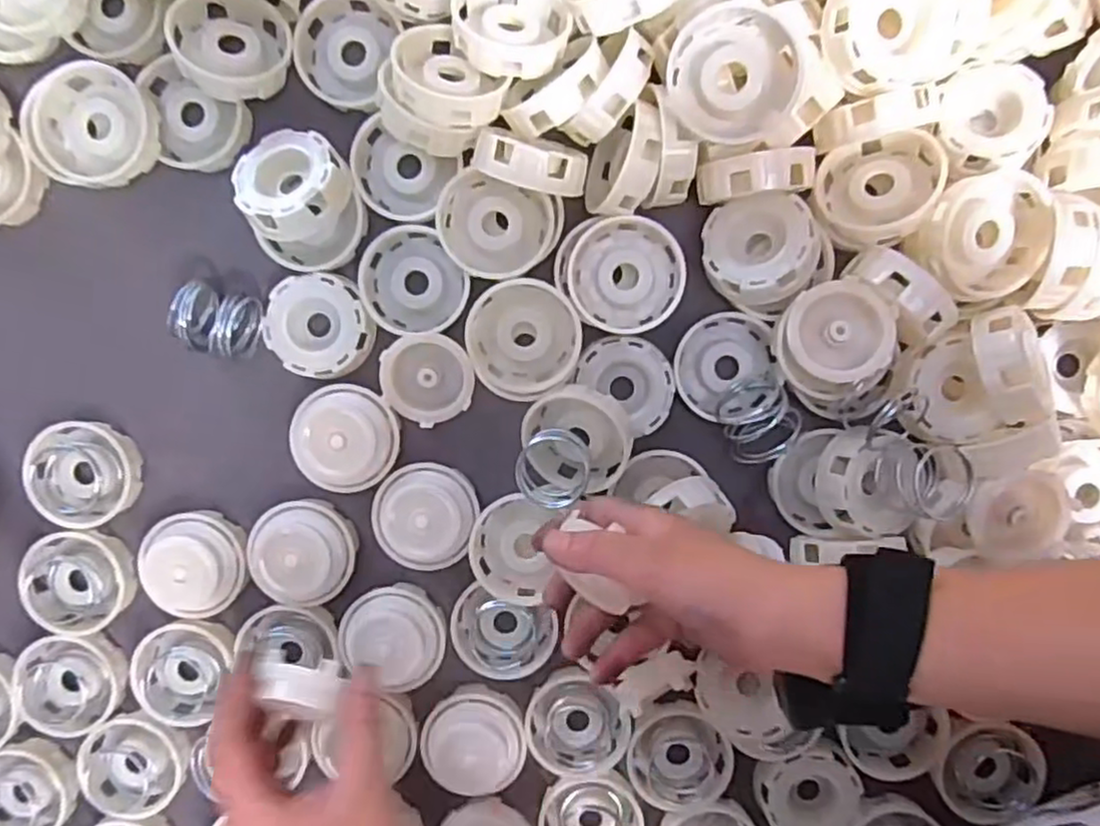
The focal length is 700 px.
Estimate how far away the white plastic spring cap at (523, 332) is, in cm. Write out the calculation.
Edge pixels: (523, 277), (523, 401)
Physical size ~ 6.9 cm
Size in pixels = 401 - 277 = 124 px
Depth = focal length * physical size / size in pixels = 700 * 6.9 / 124 = 39.0 cm
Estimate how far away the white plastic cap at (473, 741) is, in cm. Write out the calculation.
Edge pixels: (473, 684), (473, 797)
Physical size ~ 6.8 cm
Size in pixels = 797 - 684 = 113 px
Depth = focal length * physical size / size in pixels = 700 * 6.8 / 113 = 42.1 cm
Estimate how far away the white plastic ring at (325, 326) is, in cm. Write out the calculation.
Edge pixels: (260, 327), (376, 328)
Physical size ~ 7.0 cm
Size in pixels = sqrt((376 - 260)**2 + (328 - 327)**2) = 116 px
Depth = focal length * physical size / size in pixels = 700 * 7.0 / 116 = 42.2 cm
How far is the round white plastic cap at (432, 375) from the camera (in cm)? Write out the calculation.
Edge pixels: (379, 380), (475, 380)
Physical size ~ 5.7 cm
Size in pixels = 475 - 379 = 96 px
Depth = focal length * physical size / size in pixels = 700 * 5.7 / 96 = 41.6 cm
